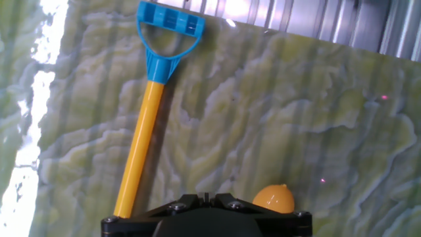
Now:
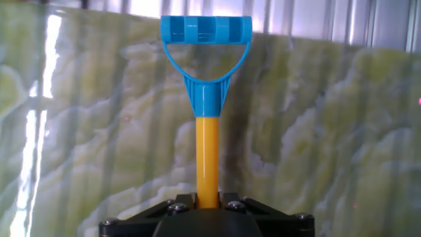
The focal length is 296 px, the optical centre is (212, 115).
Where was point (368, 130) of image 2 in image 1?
[275, 99]
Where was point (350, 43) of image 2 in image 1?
[269, 27]
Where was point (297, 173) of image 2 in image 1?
[216, 128]
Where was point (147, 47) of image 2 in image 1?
[103, 16]
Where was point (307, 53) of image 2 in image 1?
[232, 33]
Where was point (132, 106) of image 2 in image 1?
[87, 62]
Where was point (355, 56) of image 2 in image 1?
[271, 39]
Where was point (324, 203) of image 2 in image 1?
[235, 152]
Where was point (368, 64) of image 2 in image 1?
[280, 45]
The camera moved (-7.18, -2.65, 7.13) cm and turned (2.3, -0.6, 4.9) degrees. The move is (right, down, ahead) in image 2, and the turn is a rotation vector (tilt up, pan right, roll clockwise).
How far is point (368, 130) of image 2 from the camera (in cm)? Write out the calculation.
Match in image 1: (275, 99)
Lens distortion: small
Corrected for the turn = (275, 99) rotated by (-2.3, 0.6, -4.9) degrees = (277, 105)
Disparity in x = 277 - 368 = -91 px
Pixels from centre = 277 - 212 = 65 px
Depth = (focal length × move right - pixels from centre × move ahead) / disparity = (296 × (-7.18) - 65 × 7.13) / (-91) = (-2125.28 - 463.45) / (-91) = -2588.73 / (-91) = 28.4 cm
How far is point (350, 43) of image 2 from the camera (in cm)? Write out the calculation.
Match in image 1: (269, 27)
Lens distortion: small
Corrected for the turn = (269, 27) rotated by (-2.3, 0.6, -4.9) degrees = (264, 35)
Disparity in x = 264 - 350 = -86 px
Pixels from centre = 264 - 212 = 52 px
Depth = (focal length × move right - pixels from centre × move ahead) / disparity = (296 × (-7.18) - 52 × 7.13) / (-86) = (-2125.28 - 370.76) / (-86) = -2496.04 / (-86) = 29.0 cm
